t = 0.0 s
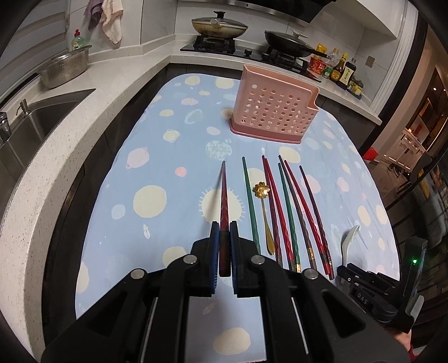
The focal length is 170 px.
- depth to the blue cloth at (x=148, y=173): 26.6 cm
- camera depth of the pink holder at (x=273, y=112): 32.6 cm
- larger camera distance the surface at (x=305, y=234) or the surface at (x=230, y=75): The surface at (x=230, y=75)
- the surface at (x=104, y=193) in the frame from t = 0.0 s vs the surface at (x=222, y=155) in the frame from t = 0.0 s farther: The surface at (x=222, y=155) in the frame from t = 0.0 s
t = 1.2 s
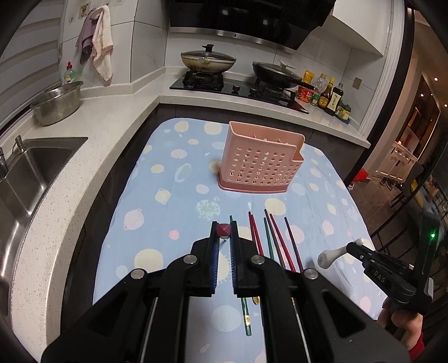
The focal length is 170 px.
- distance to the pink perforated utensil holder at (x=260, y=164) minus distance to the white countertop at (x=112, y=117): -9.8 cm
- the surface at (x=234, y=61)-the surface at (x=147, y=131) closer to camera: The surface at (x=147, y=131)
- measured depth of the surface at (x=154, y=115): 66.4 cm
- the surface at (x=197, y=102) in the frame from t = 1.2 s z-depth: 69.4 cm
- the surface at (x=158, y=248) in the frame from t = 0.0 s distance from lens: 20.2 cm
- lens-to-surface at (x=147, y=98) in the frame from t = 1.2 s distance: 60.0 cm
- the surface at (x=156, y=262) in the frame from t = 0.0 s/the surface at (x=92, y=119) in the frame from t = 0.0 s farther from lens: The surface at (x=92, y=119) in the frame from t = 0.0 s
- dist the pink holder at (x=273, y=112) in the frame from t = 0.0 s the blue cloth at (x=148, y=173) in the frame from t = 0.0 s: 26.8 cm
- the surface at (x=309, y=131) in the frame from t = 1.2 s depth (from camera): 82.3 cm
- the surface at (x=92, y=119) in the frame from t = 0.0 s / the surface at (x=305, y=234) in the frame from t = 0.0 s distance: 43.7 cm
